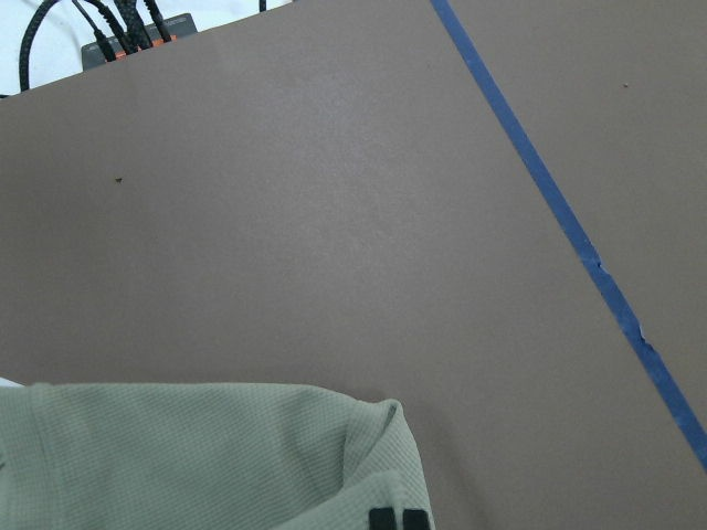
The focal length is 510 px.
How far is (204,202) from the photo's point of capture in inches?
10.88

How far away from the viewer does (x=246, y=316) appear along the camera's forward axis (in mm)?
254

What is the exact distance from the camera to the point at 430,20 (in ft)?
1.045

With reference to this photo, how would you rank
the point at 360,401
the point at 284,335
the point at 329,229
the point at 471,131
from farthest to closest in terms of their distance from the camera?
the point at 471,131 → the point at 329,229 → the point at 284,335 → the point at 360,401

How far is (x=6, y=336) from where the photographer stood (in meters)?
0.252

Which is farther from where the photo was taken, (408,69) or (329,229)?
(408,69)

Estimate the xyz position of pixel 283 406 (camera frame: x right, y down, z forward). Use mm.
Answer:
(-32, 65, 231)

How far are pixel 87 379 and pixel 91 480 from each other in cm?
4.6

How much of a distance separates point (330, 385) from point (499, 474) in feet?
0.285

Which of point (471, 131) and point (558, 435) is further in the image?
point (471, 131)

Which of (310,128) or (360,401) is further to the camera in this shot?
(310,128)

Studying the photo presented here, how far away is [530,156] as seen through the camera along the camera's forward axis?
0.287 meters

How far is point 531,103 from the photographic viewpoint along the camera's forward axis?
11.75 inches

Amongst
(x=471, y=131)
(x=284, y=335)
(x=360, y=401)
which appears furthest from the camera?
(x=471, y=131)

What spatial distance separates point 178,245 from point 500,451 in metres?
0.189

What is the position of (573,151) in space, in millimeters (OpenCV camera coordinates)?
(123, -63, 288)

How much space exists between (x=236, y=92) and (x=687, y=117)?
0.863 ft

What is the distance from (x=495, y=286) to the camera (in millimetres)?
262

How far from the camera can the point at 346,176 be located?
0.282 meters

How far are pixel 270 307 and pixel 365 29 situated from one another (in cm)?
18.4

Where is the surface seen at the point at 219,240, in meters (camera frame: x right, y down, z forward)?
(-0.071, -0.012, 0.269)

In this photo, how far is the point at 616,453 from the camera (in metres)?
0.235

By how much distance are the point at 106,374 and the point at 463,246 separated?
18.9 centimetres
